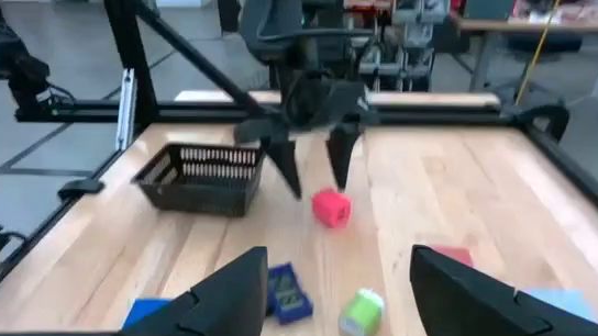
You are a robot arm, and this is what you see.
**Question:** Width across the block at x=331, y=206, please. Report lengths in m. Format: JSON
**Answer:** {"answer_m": 0.050}

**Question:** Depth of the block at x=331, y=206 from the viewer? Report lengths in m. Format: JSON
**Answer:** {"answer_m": 0.438}

